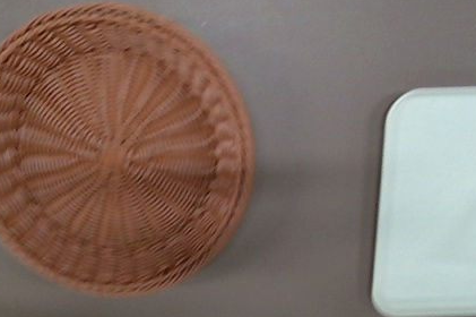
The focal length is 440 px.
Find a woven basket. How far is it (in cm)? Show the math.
Pixel: (109, 147)
Edge pixels: (108, 3), (108, 293)
Apparent span = 293 − 3 = 290 px
Physical span ≈ 28.9 cm
Distance = focal length × physical span ÷ apparent span = 440 × 28.9 ÷ 290 = 43.8 cm
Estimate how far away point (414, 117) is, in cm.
47.3
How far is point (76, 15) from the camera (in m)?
0.396
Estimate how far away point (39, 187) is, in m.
0.492
